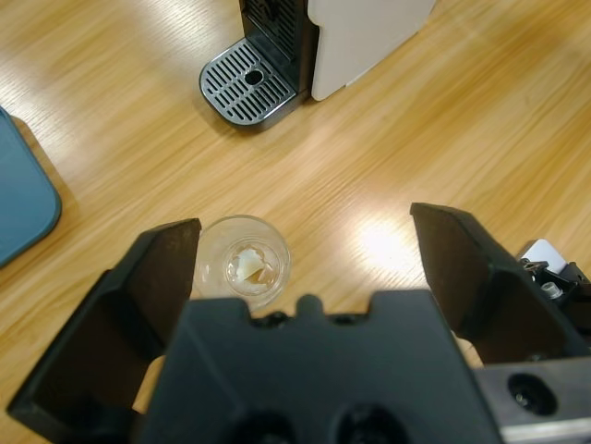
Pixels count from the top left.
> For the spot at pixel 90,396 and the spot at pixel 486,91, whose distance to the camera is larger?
The spot at pixel 486,91
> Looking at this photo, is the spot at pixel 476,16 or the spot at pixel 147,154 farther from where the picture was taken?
The spot at pixel 476,16
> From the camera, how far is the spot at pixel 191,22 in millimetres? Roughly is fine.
309 mm
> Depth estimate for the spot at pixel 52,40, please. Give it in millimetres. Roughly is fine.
294 mm
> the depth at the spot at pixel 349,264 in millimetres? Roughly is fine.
283 mm
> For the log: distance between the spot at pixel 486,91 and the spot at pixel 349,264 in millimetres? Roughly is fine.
269 mm
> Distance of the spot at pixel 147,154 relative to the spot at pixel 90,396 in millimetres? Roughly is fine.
274 mm
